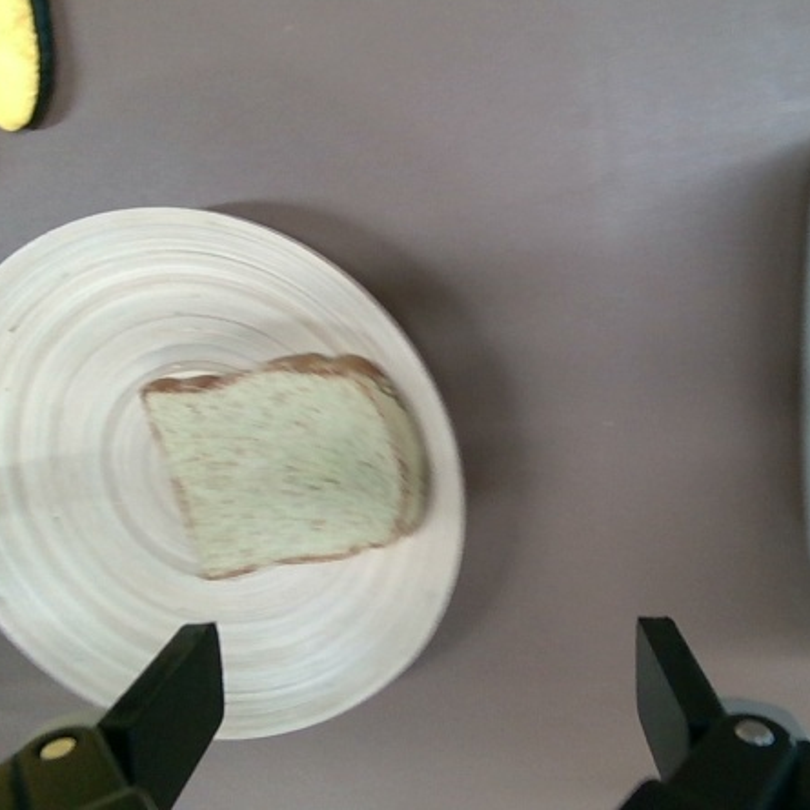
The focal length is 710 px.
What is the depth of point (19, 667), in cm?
48.4
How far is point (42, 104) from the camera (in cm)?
38.3
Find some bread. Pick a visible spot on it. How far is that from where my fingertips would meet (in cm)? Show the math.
Where the fingertips would meet: at (429, 632), depth ≈ 16.4 cm
Bread: at (281, 465), depth ≈ 38.3 cm
Forward = object depth − fingertip depth = 38.3 − 16.4 = 21.9 cm
Right of the fingertips ≈ -9.5 cm
Down from the fingertips ≈ -1.1 cm
Total distance = √(forward² + right² + down²) = √(21.9² + (-9.5)² + (-1.1)²) = 23.9 cm
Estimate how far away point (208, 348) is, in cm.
38.9
